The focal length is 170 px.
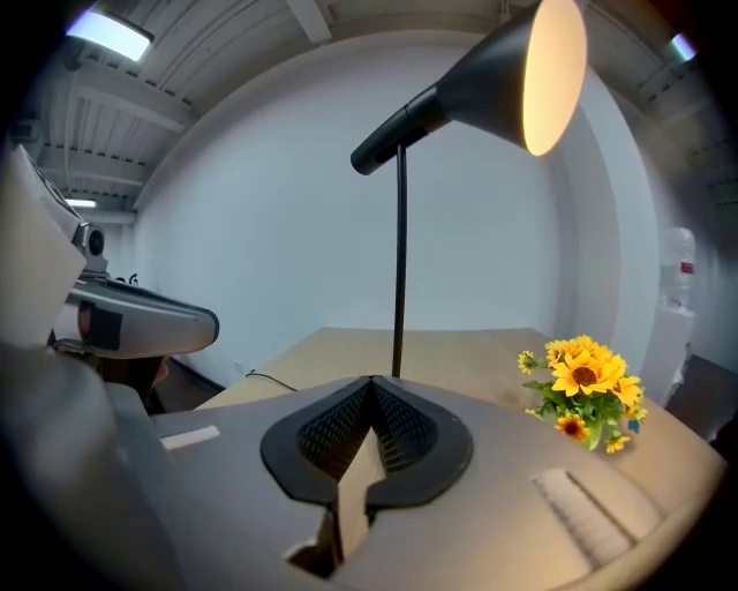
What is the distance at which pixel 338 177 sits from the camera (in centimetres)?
72.6

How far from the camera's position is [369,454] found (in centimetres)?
20.0

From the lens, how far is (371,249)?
738 millimetres

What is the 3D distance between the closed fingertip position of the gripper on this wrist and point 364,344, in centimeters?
52.3

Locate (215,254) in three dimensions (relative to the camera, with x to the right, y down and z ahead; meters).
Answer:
(-1.085, -0.264, 0.969)

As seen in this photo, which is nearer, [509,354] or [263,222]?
[509,354]

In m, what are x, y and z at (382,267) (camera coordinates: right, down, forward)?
(0.051, -0.107, 0.739)

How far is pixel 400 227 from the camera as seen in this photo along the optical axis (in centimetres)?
18.8

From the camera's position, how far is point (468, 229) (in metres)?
0.641

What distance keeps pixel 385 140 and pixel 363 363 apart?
1.630 ft

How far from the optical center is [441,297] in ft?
2.300

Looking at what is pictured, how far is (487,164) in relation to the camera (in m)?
0.579

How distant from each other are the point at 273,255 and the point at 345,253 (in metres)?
0.411

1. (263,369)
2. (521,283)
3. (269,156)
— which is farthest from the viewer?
(269,156)

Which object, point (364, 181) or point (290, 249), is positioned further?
point (290, 249)

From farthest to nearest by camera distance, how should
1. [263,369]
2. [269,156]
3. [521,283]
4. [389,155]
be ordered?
[269,156] > [521,283] > [263,369] > [389,155]

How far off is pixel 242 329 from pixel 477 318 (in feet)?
4.379

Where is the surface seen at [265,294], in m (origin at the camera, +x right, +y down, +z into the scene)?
(-0.585, 0.015, 0.893)

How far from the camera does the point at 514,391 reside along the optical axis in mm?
281

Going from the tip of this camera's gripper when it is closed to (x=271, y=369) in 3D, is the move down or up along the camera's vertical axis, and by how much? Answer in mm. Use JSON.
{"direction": "down", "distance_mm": 166}

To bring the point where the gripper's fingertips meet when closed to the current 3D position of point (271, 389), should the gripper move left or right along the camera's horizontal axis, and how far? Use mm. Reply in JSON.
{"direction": "left", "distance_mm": 224}

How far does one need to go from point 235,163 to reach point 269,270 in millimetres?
852

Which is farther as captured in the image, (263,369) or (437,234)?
(437,234)

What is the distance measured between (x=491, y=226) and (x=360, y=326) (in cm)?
72.1

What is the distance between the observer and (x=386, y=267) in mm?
735

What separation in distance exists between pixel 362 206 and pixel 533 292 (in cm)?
85.3

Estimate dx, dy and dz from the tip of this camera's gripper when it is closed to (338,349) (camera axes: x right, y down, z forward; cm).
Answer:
(-10.2, 14.2, 47.1)
